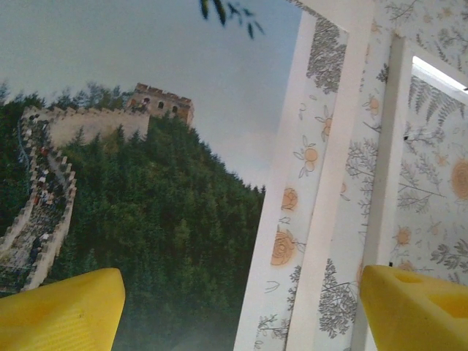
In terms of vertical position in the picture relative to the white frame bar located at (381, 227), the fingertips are further down.
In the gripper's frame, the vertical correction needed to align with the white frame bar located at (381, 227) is 0.089 m down.
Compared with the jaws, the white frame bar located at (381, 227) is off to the right.
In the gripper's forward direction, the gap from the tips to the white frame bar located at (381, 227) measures 0.152 m.
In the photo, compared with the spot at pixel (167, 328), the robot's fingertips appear higher.
